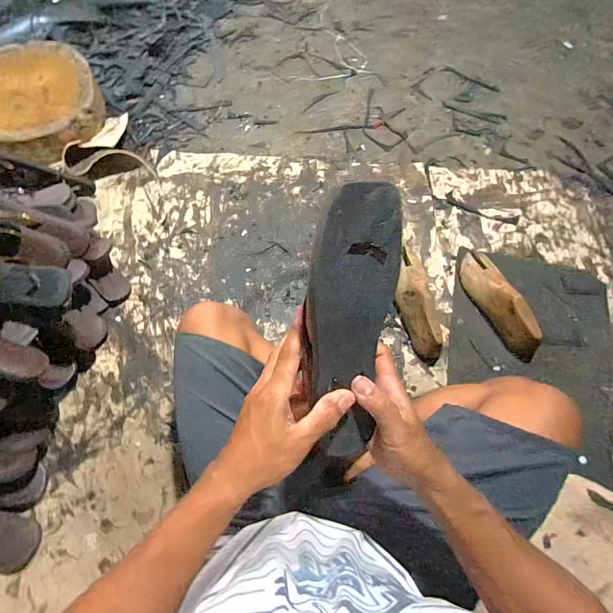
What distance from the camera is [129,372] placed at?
28.74 inches

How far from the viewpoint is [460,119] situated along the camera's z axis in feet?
3.191

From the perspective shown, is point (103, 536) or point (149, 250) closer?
point (103, 536)

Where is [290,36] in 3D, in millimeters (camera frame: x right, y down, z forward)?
(-53, -847, 1103)

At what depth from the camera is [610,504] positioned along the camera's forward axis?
2.283 ft

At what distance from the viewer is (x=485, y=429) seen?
0.521 meters

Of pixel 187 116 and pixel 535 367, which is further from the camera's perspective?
pixel 187 116

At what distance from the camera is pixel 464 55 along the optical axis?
1042mm

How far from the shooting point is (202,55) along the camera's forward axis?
107.3 cm

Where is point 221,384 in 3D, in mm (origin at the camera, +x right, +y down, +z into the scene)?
(-119, 105, 501)

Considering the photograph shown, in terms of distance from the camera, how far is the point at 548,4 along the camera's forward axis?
3.760 feet

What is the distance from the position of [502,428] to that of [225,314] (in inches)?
16.20

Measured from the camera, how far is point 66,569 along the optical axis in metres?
0.612

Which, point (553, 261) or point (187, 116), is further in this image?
point (187, 116)

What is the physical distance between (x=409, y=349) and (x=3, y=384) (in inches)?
28.72

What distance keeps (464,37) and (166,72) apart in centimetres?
87.6

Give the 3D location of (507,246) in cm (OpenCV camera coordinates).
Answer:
(44.4, -13.7, 85.1)

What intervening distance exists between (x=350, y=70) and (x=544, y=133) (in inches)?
21.73

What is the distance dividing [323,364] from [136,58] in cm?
117.5

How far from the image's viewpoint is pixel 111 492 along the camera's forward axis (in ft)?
2.154

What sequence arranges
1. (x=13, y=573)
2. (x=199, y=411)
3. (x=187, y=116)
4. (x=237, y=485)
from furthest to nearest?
(x=187, y=116) > (x=13, y=573) > (x=199, y=411) > (x=237, y=485)

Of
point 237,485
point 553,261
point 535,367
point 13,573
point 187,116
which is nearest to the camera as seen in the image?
point 237,485

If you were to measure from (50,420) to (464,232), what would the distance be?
953 mm
